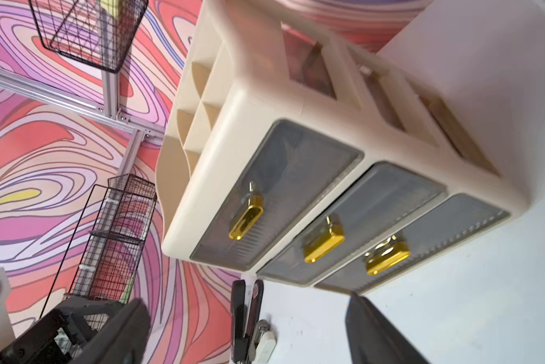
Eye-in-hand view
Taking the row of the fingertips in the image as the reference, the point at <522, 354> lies below it.
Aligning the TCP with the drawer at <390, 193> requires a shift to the right.
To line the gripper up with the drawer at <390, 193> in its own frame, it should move 10.2 cm right and 2.5 cm down.
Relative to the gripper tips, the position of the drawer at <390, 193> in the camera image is higher.
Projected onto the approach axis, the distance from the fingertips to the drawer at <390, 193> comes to 10.8 cm.
